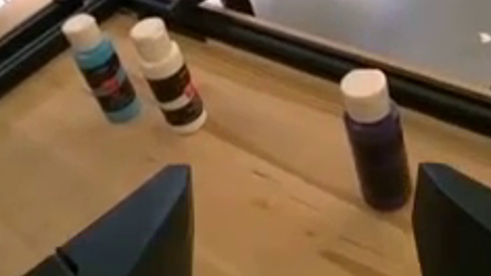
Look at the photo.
Width-wise, the purple bottle at (372, 122) comes in at 0.03 m.
In the depth comparison of the white bottle at (159, 51) and the purple bottle at (372, 122), the closer one is the purple bottle.
